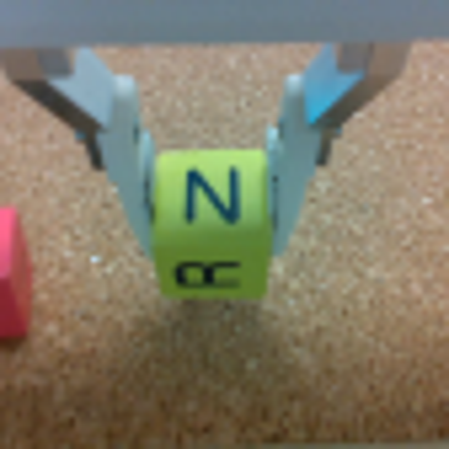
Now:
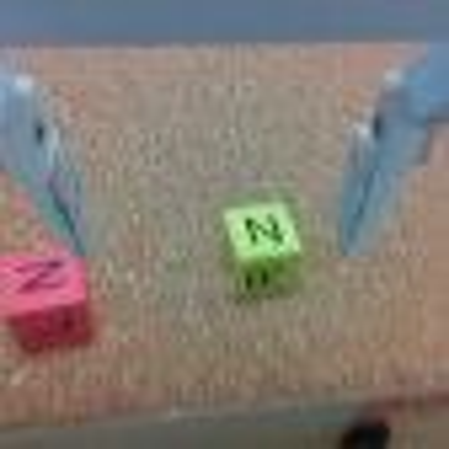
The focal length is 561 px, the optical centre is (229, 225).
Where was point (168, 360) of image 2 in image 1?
[121, 376]
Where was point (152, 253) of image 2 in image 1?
[124, 235]
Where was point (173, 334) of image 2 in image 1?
[134, 340]
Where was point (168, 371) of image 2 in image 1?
[118, 391]
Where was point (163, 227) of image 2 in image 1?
hidden
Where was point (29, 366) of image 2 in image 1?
out of view
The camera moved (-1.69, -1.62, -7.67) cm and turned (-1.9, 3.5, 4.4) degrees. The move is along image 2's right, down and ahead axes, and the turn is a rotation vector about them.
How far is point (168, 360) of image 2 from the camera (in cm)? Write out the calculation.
Same point in image 1: (121, 376)
Lens distortion: small
Corrected for the turn = (121, 376) rotated by (1.9, -3.5, -4.4) degrees = (97, 367)
Disparity in x = 97 - 168 = -71 px
Pixels from centre = 97 - 229 = -132 px
Depth = (focal length * move right - pixels from centre * move ahead) / disparity = (561 * (-1.69) - (-132) * (-7.67)) / (-71) = (-948.09 - 1012.44) / (-71) = -1960.53 / (-71) = 27.6 cm
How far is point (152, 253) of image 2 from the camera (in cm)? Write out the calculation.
Same point in image 1: (124, 235)
Lens distortion: small
Corrected for the turn = (124, 235) rotated by (1.9, -3.5, -4.4) degrees = (89, 226)
Disparity in x = 89 - 152 = -63 px
Pixels from centre = 89 - 229 = -140 px
Depth = (focal length * move right - pixels from centre * move ahead) / disparity = (561 * (-1.69) - (-140) * (-7.67)) / (-63) = (-948.09 - 1073.8) / (-63) = -2021.89 / (-63) = 32.1 cm
